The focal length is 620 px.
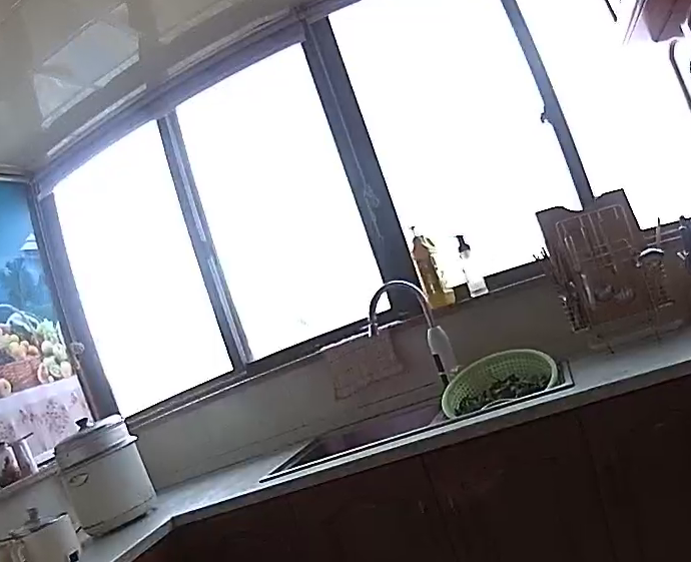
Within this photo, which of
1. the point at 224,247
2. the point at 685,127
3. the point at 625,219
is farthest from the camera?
the point at 224,247

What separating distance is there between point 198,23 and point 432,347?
143.1 cm

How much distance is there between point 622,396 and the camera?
3.831 feet

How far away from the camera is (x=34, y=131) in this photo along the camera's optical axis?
226.6 centimetres

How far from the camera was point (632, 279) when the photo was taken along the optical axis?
1.518 m

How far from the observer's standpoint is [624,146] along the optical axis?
1877mm

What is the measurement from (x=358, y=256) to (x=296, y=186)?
0.352 metres

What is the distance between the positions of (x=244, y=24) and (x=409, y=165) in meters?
0.856

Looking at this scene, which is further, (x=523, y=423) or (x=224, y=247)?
(x=224, y=247)

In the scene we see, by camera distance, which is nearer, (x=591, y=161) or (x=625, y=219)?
(x=625, y=219)

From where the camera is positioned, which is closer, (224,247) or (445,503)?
(445,503)

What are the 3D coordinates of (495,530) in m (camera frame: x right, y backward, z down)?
(0.327, -1.249, 0.544)

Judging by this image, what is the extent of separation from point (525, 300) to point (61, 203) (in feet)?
6.566

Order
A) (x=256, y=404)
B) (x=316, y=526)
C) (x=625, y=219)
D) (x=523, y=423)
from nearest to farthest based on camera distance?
(x=523, y=423) < (x=316, y=526) < (x=625, y=219) < (x=256, y=404)

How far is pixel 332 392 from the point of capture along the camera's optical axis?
1.955 m

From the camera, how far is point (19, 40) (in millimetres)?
1631

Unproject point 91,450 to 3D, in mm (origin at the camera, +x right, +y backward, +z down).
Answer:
(-754, -1651, 439)

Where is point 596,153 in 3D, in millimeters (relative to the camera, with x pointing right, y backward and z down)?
(792, -1905, -458)

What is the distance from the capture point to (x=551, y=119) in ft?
6.373

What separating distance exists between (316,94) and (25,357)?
1.430m

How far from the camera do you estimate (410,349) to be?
1.863 meters

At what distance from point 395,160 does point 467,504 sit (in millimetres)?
1250

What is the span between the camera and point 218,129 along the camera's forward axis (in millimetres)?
2337
